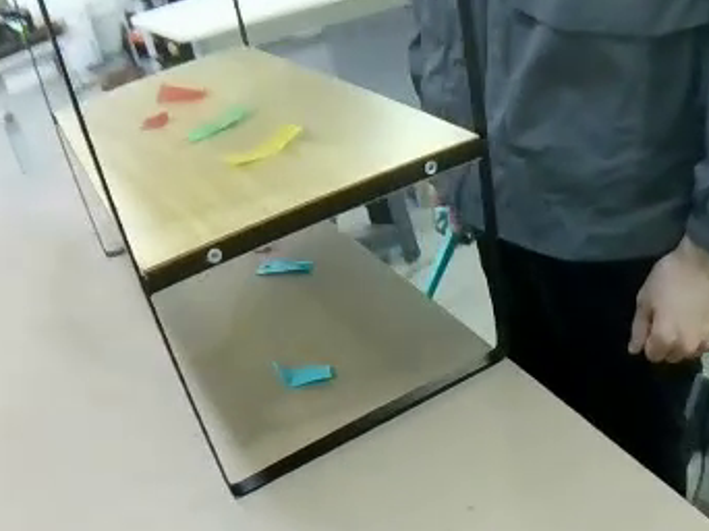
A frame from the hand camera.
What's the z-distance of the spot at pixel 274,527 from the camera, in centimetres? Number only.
40.7
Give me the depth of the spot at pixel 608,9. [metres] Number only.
0.511
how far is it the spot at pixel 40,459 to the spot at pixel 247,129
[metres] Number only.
0.277
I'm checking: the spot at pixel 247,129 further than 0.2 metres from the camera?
yes
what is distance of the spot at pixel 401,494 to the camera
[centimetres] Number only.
41.1
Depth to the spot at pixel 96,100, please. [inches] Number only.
26.6
